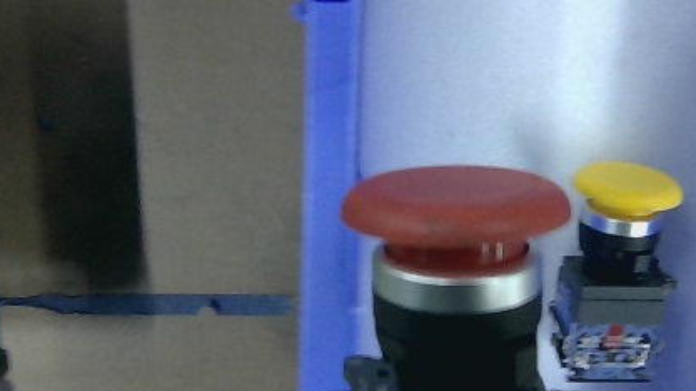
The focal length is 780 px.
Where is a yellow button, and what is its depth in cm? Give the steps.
Position in the image: (631, 192)
Edge pixels: (580, 191), (681, 191)
Size in the image = 681 - 580 = 101 px
Real size ≈ 3.6 cm
Distance from the camera = focal length * real size / size in the image = 780 * 3.6 / 101 = 27.8 cm
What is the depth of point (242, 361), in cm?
35.1
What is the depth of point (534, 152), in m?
0.299
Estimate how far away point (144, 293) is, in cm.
33.9
